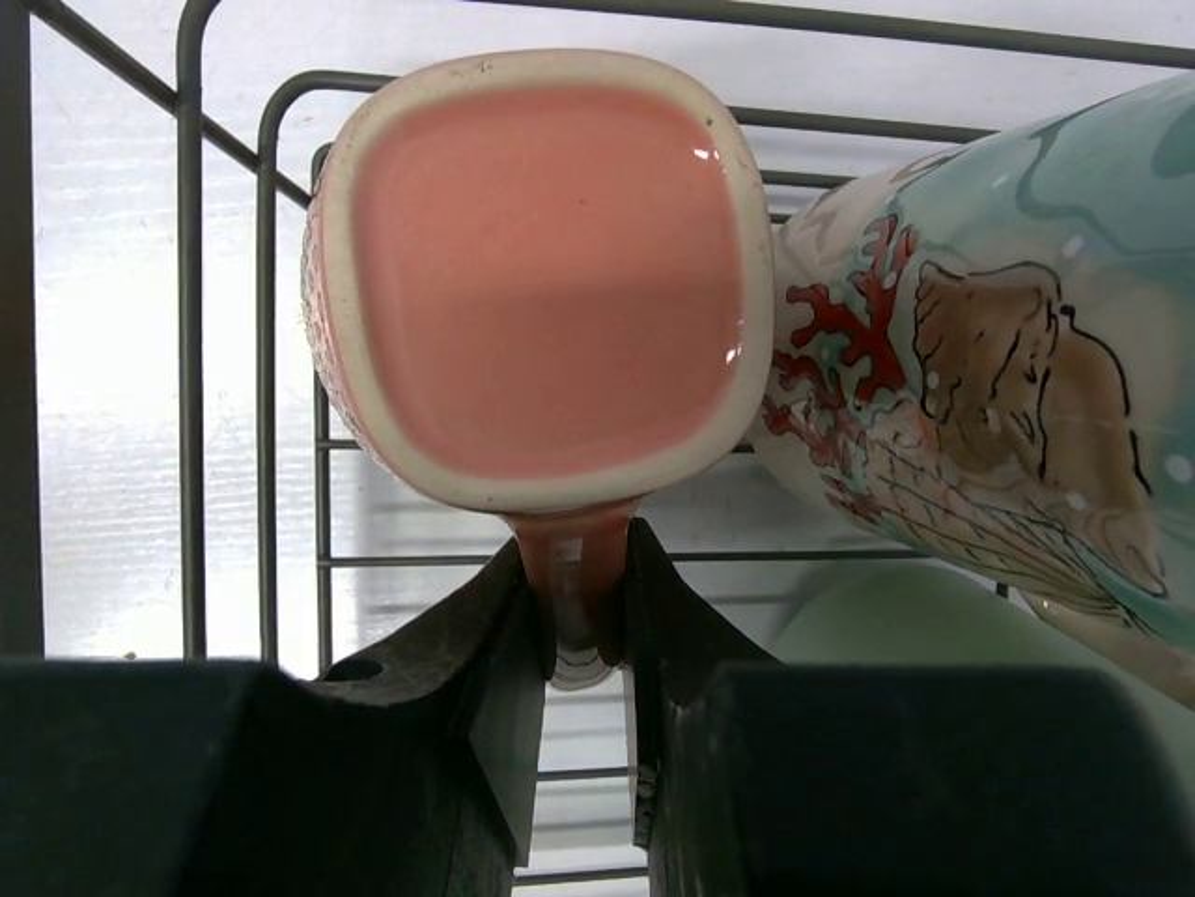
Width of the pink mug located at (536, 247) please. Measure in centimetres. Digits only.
5.7
